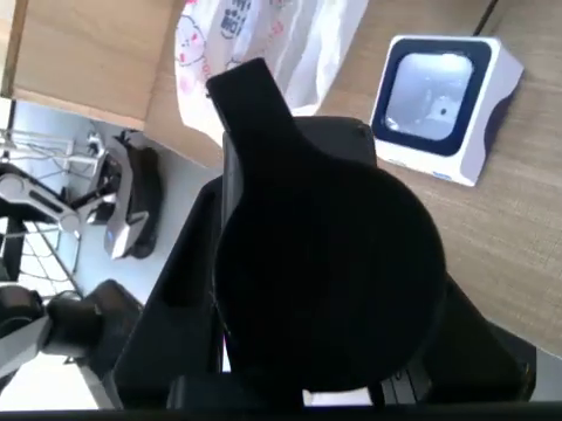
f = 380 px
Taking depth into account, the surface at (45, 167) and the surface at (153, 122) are 2.6 meters apart.
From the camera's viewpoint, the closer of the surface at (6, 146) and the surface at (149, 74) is the surface at (149, 74).
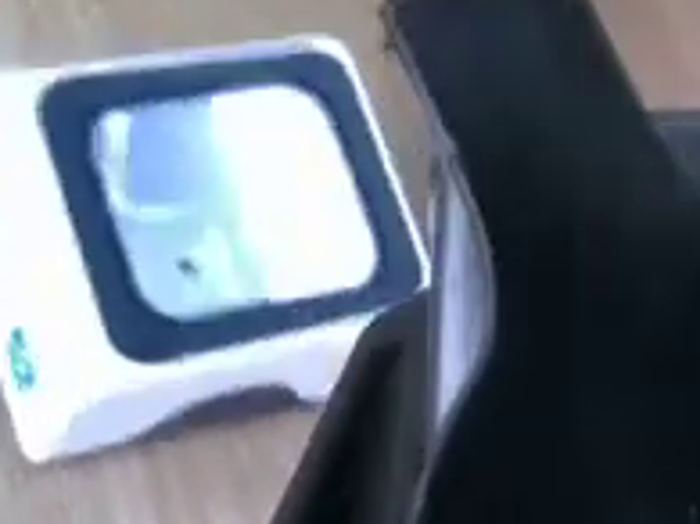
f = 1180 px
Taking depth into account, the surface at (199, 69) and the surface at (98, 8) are 0.1 meters apart.
